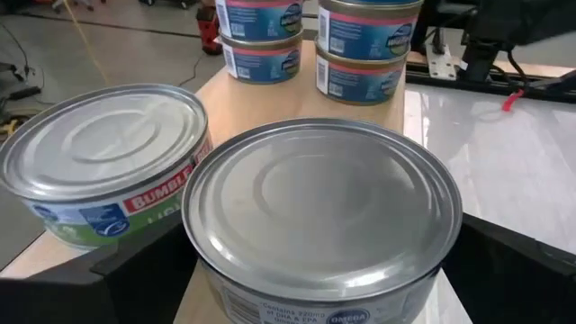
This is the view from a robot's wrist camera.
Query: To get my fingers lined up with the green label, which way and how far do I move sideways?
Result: Something like 10.5 centimetres to the left.
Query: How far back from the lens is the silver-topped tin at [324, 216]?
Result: Depth: 8.5 centimetres.
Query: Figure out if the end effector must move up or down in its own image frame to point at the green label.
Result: That's a move down.
